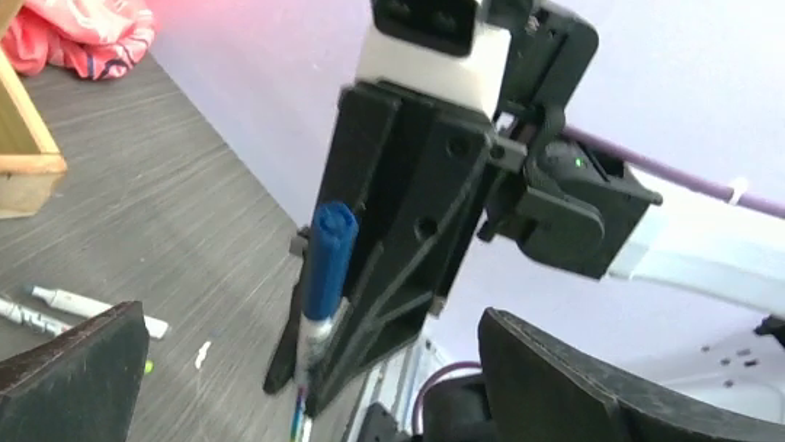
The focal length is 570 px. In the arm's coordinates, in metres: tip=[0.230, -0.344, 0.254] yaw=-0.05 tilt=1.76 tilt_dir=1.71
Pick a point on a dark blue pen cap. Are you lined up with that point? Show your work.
Dark blue pen cap: at (335, 228)
Going straight down, the gripper lands: below the picture
Offset right in the picture ~ -0.002 m
Offset up in the picture ~ 0.026 m
Picture right, in the arm's axes = (cos(yaw), sin(yaw)) = (cos(-0.05), sin(-0.05)) = (0.999, -0.050)
Picture up, in the arm's axes = (-sin(yaw), cos(yaw)) = (0.050, 0.999)
Move = offset right * picture right + offset up * picture up = -0.002 * (0.999, -0.050) + 0.026 * (0.050, 0.999) = (-0.001, 0.026) m
Target = tip + move = (0.230, -0.344) + (-0.001, 0.026) = (0.229, -0.318) m
Distance to move = sqrt((-0.001)**2 + 0.026**2) = 0.026 m
Lined up (within 0.02 m)? 0.026 >= 0.02, so no
